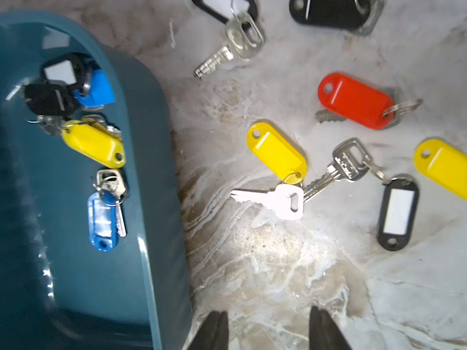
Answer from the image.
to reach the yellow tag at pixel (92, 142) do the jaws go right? no
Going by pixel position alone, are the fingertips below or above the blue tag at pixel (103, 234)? In the image, the fingertips are below the blue tag at pixel (103, 234).
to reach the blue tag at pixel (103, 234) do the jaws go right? no
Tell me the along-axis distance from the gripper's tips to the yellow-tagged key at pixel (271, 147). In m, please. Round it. Roughly 0.12 m.
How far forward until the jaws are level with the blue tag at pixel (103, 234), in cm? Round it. Around 12 cm forward.
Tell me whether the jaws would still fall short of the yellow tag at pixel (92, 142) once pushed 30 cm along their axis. no
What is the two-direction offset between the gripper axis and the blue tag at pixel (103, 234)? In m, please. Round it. You'd move 0.14 m left and 0.06 m down.
